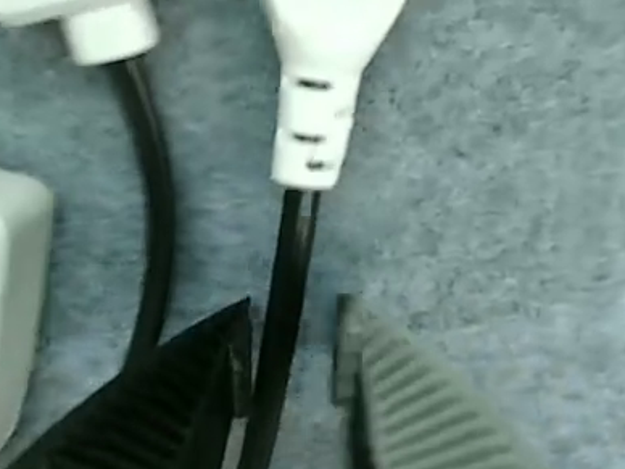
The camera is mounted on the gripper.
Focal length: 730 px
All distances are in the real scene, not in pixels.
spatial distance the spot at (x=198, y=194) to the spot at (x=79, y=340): 3.5 cm
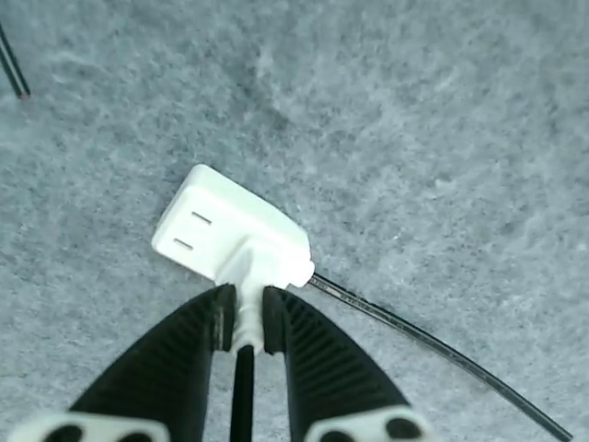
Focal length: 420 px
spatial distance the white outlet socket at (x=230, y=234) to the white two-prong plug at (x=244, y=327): 4.4 cm
